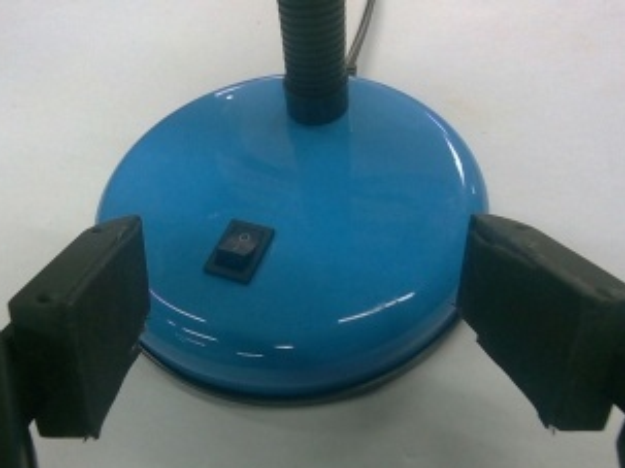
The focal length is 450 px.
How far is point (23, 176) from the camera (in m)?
0.21
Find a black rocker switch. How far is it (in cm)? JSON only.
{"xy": [244, 242], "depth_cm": 13.9}
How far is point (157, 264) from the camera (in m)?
0.14
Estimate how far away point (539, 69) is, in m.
0.22
